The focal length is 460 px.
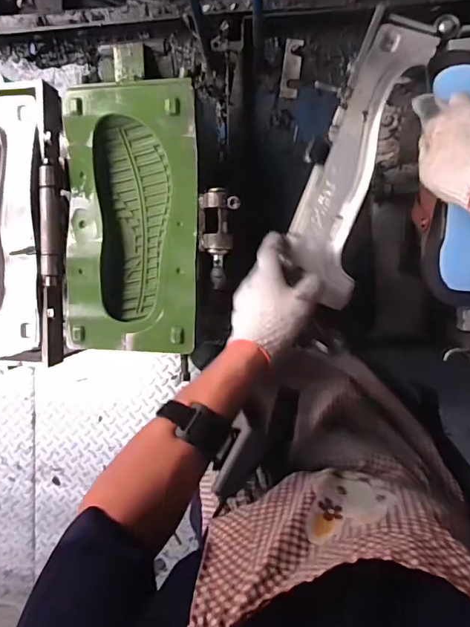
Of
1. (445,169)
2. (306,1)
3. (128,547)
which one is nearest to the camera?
(128,547)

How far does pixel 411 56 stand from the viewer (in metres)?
0.52

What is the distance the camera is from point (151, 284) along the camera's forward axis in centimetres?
62.2

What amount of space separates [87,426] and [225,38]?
1373 mm

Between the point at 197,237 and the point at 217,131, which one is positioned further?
the point at 217,131

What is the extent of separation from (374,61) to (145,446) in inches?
19.53

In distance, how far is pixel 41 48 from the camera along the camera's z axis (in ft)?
2.42

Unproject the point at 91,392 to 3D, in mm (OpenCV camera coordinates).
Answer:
(-511, 280, 1637)

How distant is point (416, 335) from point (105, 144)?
20.88 inches

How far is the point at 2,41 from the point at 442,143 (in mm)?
745

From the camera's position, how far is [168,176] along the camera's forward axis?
591 mm

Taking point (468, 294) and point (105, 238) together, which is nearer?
point (468, 294)

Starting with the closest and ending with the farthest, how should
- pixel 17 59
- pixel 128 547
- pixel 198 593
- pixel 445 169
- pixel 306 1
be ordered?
1. pixel 198 593
2. pixel 128 547
3. pixel 445 169
4. pixel 306 1
5. pixel 17 59

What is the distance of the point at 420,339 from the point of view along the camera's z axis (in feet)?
2.32

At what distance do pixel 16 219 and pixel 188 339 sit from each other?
284mm

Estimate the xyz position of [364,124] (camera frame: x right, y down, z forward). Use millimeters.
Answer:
(151, -219, 520)

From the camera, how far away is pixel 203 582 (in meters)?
0.30

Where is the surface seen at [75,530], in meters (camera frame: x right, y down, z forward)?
(-0.131, 0.178, 0.383)

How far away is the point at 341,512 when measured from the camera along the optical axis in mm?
370

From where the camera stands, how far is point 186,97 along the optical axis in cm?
53.9

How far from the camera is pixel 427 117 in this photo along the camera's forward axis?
44.8 centimetres

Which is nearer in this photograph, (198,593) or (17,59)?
(198,593)

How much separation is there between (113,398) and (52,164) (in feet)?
3.88
